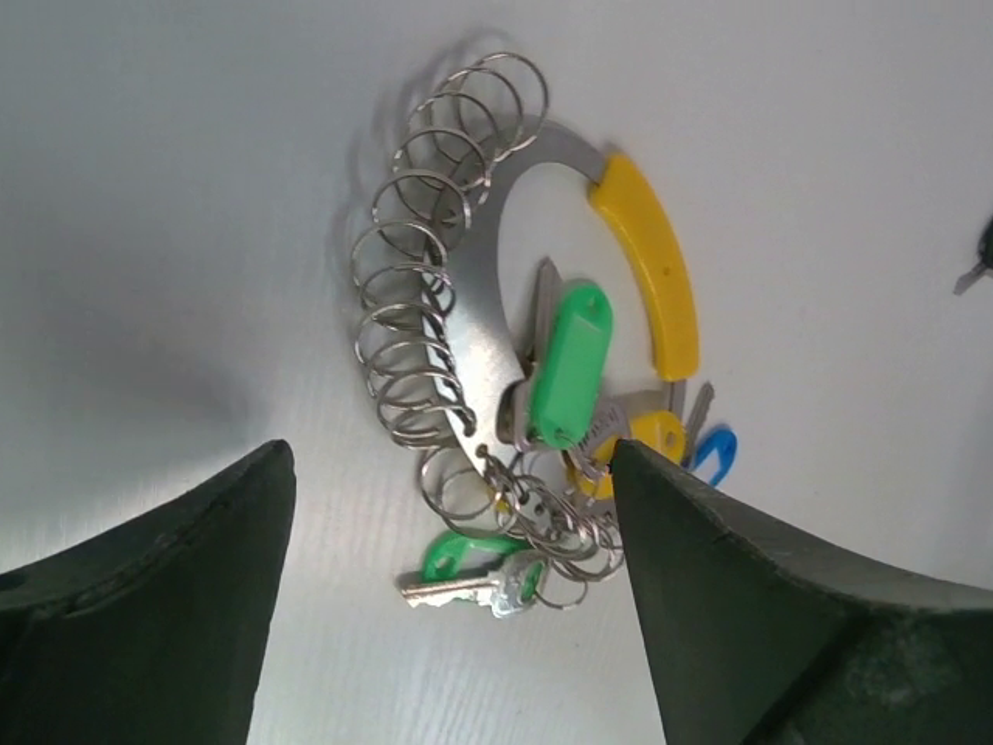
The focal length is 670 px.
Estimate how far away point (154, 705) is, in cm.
8.1
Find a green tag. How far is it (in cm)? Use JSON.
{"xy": [568, 384], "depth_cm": 18.8}
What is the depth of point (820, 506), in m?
0.319
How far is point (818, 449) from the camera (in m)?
0.302
